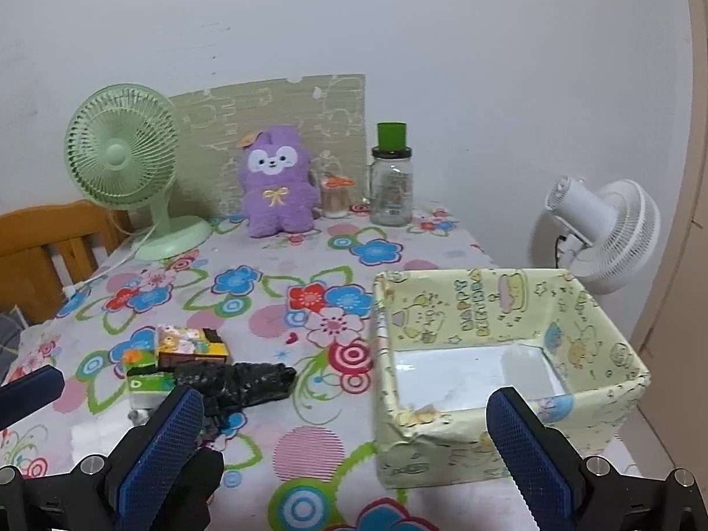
To make the purple plush toy's bounding box enclose the green lid as well, do you extend it on the right or left side?
Answer:
Right.
If the purple plush toy stays put and the green desk fan is nudged so they touch, which way is the green desk fan nudged, left or right, as the camera sees it?
Answer:
Right.
To move the green desk fan toward the middle of the image, do I slide it right or left?
Answer:
Right.
